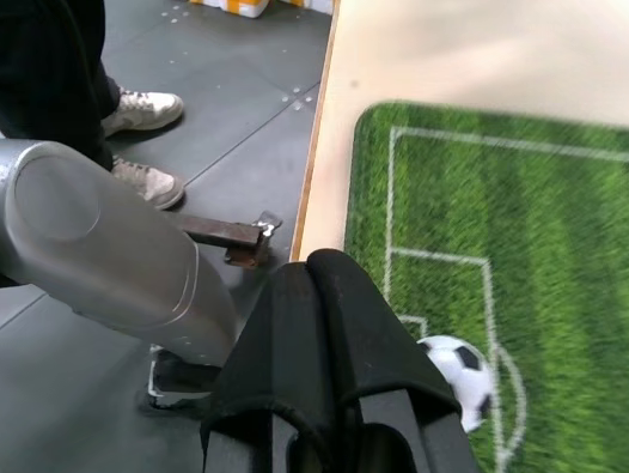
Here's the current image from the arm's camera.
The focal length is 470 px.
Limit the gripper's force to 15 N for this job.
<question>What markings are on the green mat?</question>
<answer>It has white lines like those on a soccer field.</answer>
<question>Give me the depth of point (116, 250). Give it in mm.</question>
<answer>328</answer>
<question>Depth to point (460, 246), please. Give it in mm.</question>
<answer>159</answer>
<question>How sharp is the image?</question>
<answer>Somewhat blurry</answer>
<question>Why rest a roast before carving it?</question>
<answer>Resting helps the meat keep more of its juices when it is cut.</answer>
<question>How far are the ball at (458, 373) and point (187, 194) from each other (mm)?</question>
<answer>857</answer>
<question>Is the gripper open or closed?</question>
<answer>The gripper looks closed, with its black fingers together.</answer>
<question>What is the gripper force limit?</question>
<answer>15 N</answer>
